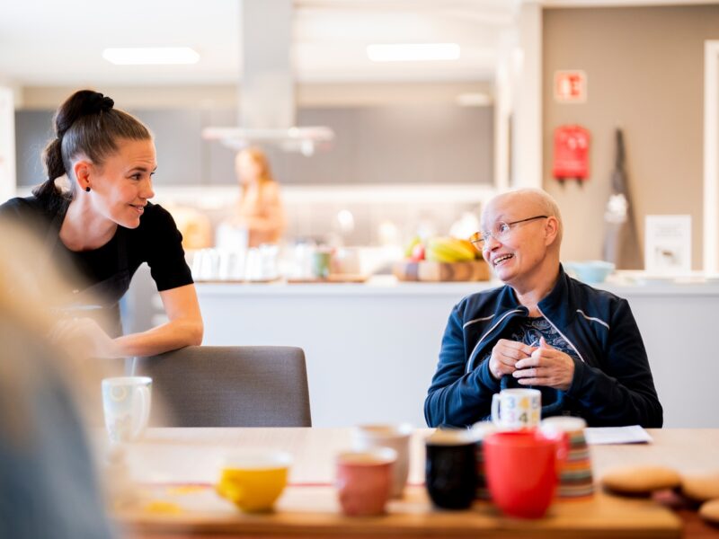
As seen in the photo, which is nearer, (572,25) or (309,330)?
(309,330)

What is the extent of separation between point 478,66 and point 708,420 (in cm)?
453

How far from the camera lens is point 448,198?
7398mm

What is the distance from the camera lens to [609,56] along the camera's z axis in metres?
4.72

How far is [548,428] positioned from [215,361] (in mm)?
910

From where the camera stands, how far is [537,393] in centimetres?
135

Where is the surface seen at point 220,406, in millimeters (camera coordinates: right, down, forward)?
(-299, 295, 1830)

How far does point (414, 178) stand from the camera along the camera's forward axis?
7227 millimetres

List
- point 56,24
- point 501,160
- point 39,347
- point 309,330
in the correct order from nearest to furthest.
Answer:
1. point 39,347
2. point 309,330
3. point 56,24
4. point 501,160

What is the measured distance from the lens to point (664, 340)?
10.9 feet

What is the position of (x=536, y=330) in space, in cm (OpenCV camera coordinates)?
(40, 14, 191)

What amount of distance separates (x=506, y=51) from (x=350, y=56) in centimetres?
149

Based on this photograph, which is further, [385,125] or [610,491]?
[385,125]

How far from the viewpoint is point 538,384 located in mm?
1707

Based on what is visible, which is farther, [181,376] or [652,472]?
[181,376]

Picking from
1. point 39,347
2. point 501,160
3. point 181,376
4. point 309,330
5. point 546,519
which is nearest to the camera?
point 39,347

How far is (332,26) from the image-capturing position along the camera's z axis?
5.37 meters

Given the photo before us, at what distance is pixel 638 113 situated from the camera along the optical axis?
4.74 m

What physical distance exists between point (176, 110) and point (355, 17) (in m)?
2.64

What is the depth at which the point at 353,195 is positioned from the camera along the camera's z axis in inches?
293

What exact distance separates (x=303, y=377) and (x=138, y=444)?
0.42 meters

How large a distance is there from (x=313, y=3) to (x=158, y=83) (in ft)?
10.9

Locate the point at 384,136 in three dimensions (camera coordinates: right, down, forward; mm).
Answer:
(209, -1130, 7203)
